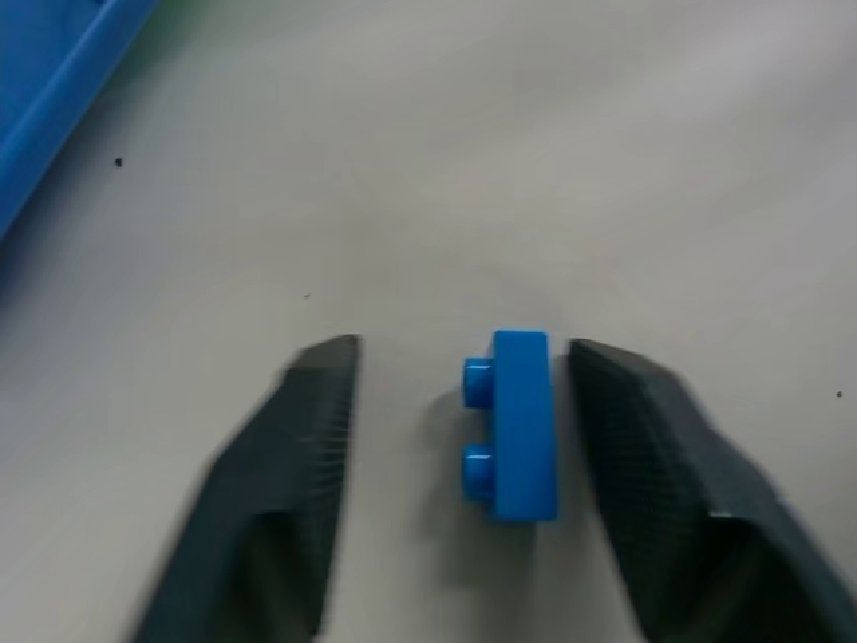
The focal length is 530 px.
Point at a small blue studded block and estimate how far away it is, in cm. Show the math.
Location: (522, 423)
Edge pixels: (509, 330), (509, 521)
Apparent span = 521 - 330 = 191 px
Physical span ≈ 3.4 cm
Distance from the camera = focal length × physical span / apparent span = 530 × 3.4 / 191 = 9.4 cm
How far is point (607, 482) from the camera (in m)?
0.088
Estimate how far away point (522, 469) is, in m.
0.086
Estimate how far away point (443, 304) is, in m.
0.114
